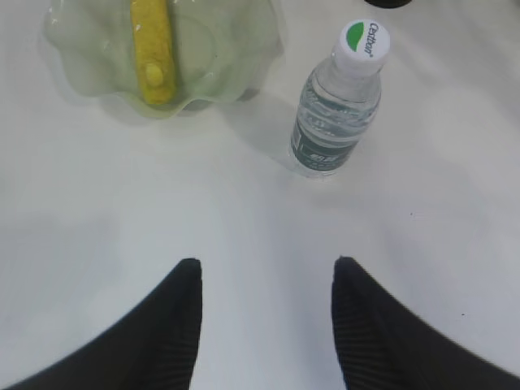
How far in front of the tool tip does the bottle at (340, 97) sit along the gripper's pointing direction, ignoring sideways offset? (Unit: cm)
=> approximately 17.4 centimeters
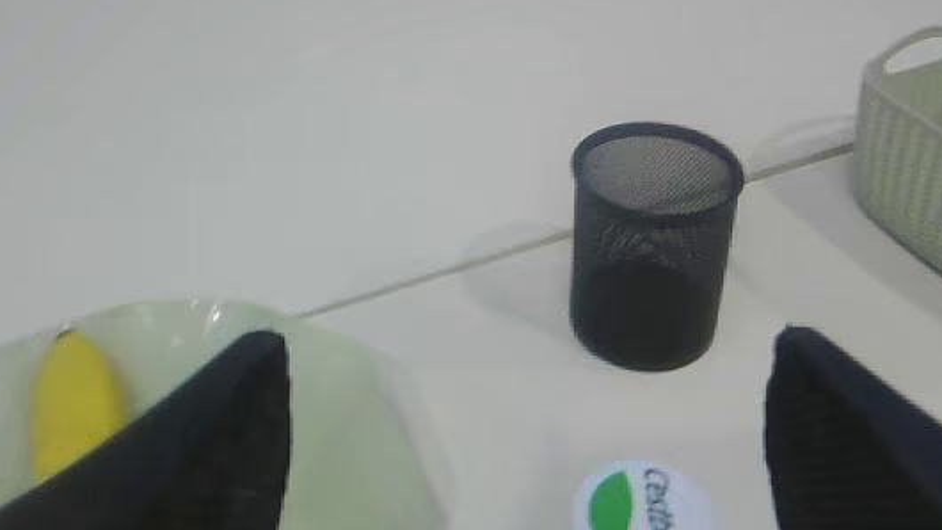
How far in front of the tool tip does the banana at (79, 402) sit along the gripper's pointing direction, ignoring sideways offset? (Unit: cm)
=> approximately 20.1 centimeters
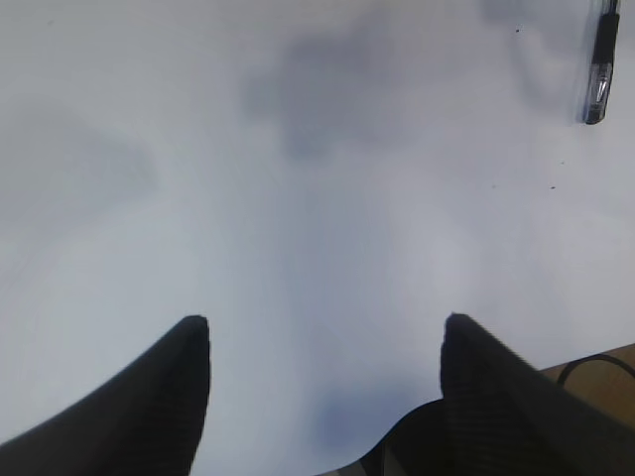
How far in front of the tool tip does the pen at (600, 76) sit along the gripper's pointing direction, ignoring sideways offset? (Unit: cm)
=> approximately 22.0 centimeters
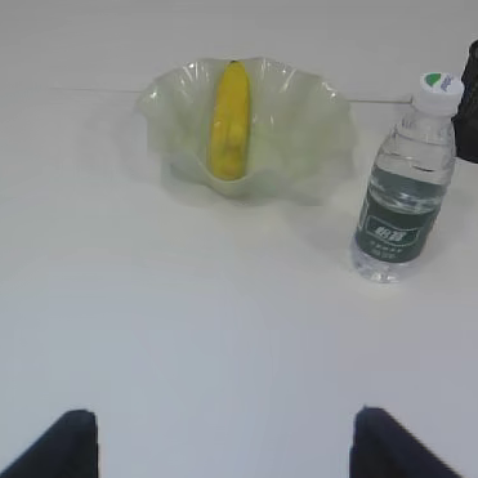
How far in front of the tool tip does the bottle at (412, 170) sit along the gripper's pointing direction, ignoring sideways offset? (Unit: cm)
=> approximately 37.0 centimeters
